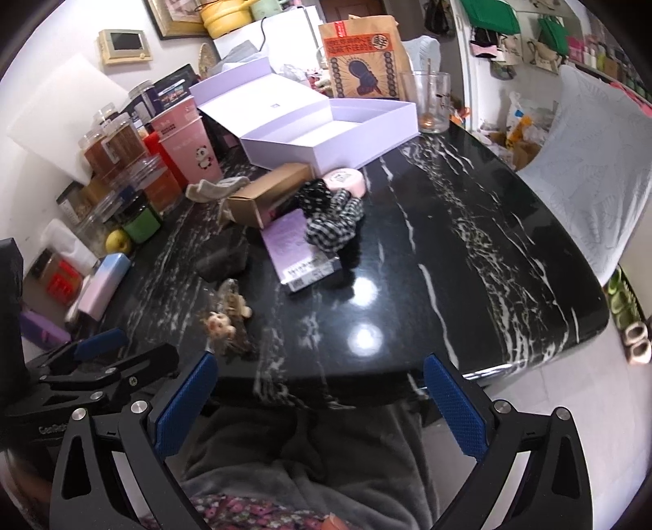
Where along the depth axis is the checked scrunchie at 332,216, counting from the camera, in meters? Approx. 0.198m
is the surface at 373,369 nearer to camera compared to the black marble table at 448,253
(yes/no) Yes
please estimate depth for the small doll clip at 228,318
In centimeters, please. Approx. 17.6cm
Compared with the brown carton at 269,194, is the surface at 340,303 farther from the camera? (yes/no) No
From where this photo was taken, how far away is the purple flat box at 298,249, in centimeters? Approx. 21.8cm
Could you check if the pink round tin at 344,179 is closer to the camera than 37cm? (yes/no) Yes
